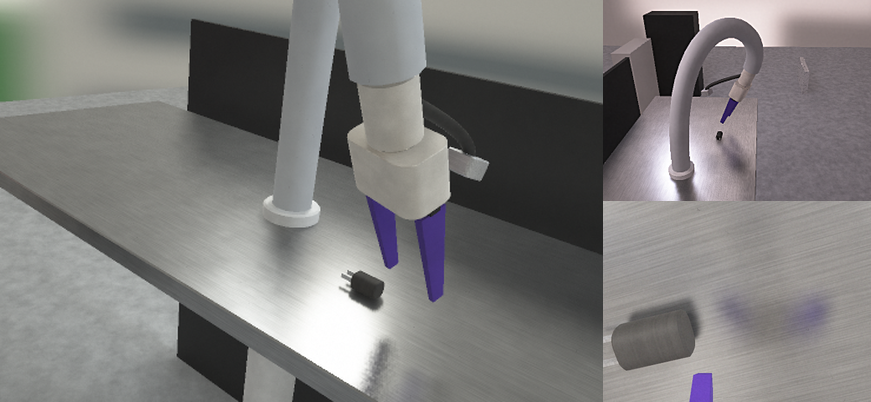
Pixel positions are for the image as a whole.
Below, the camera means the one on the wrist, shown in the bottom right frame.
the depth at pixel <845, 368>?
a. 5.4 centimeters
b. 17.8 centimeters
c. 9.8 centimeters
b.
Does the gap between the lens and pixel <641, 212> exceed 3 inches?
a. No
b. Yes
b.
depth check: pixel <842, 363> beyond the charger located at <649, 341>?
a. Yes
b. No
a.
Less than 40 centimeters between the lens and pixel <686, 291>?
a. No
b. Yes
b.
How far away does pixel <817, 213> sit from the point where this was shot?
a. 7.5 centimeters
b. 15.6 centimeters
b.
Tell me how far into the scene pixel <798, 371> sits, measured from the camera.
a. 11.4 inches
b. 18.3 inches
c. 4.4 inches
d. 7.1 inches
d.
